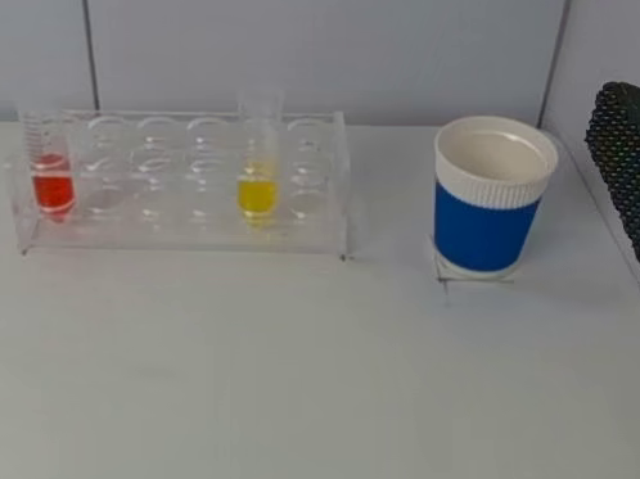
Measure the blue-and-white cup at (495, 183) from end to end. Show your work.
Real size ≈ 10.7 cm
Edge pixels: (494, 278), (497, 118)
Size in pixels = sqrt((497 - 494)^2 + (278 - 118)^2) = 160 px
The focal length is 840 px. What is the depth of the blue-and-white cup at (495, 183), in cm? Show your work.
Distance from the camera = focal length * real size / size in pixels = 840 * 10.7 / 160 = 56.2 cm
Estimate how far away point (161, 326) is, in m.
0.540
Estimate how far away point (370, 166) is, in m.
0.679
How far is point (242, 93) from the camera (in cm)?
69.7
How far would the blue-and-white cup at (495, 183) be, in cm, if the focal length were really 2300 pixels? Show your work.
Distance from the camera = focal length * real size / size in pixels = 2300 * 10.7 / 160 = 153.8 cm
